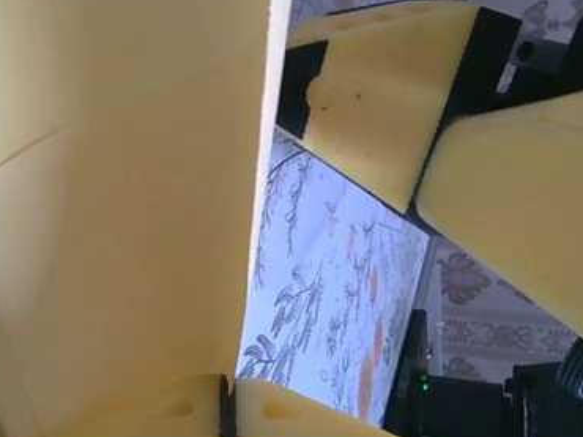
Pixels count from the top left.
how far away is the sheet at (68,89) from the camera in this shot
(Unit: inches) About 3.1 inches.
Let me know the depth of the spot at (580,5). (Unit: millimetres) Somewhere near 607 millimetres.
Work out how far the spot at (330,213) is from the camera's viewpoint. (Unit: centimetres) The depth is 24.9 centimetres.
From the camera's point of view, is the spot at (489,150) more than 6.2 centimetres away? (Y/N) Y.
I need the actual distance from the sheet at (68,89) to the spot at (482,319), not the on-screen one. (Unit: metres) About 0.739 metres, straight-line.
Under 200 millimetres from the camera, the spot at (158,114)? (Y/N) Y.
